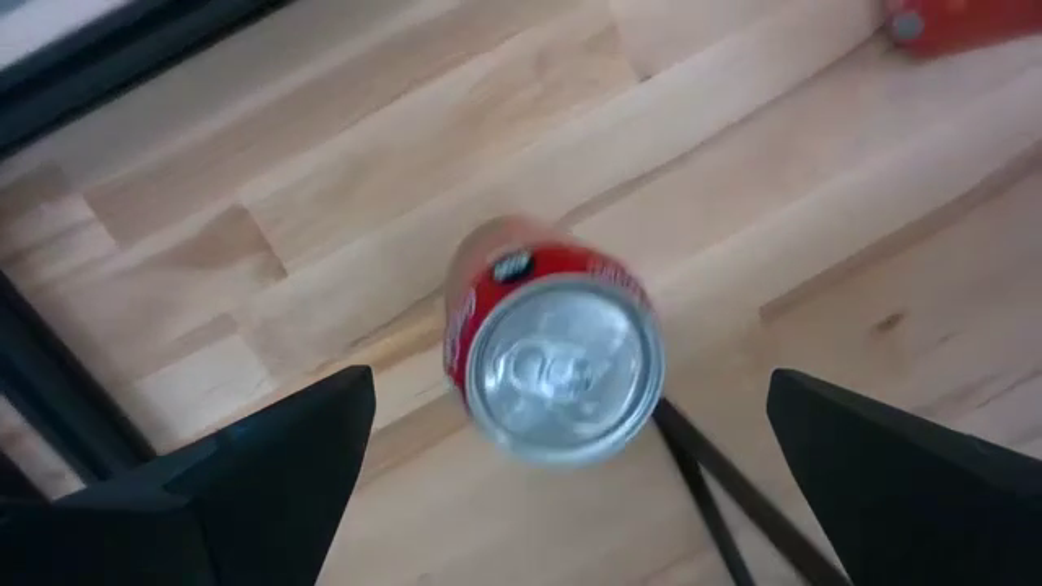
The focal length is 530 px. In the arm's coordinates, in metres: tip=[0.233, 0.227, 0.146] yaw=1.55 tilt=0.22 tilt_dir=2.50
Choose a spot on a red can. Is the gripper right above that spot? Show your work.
Red can: pixel (554, 352)
Where the gripper would land: (555, 359)
Gap right in the image ≈ -0.001 m
Gap up in the image ≈ 0.001 m
Image right, in the arm's axes = (cos(yaw), sin(yaw)) = (cos(1.55), sin(1.55)) = (0.021, 1.000)
Image up, in the arm's axes = (-sin(yaw), cos(yaw)) = (-1.000, 0.021)
Move = gap right × image right + gap up × image up = -0.001 × (0.021, 1.000) + 0.001 × (-1.000, 0.021) = (-0.001, -0.001) m
New position = tip + move = (0.233, 0.227) + (-0.001, -0.001) = (0.232, 0.226) m
Length of the move = √((-0.001)² + (-0.001)²) = 0.001 m
Lined up (within 0.02 m)? 0.001 < 0.02, so yes
